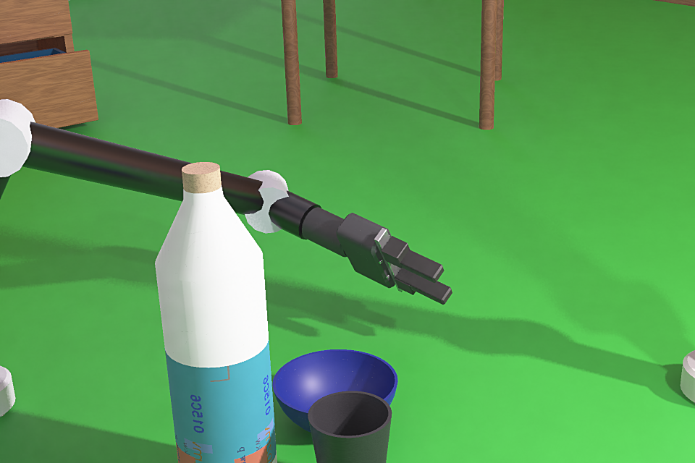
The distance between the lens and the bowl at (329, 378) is 1037 mm.
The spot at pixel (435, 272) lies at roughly 1049 mm from the camera.
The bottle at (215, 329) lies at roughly 789 mm from the camera.
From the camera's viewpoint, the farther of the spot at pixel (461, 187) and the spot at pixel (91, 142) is the spot at pixel (461, 187).
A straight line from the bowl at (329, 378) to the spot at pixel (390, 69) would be 1447 mm long.
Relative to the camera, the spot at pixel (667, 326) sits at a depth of 1160 mm.
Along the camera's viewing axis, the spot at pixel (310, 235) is 1147 mm out.
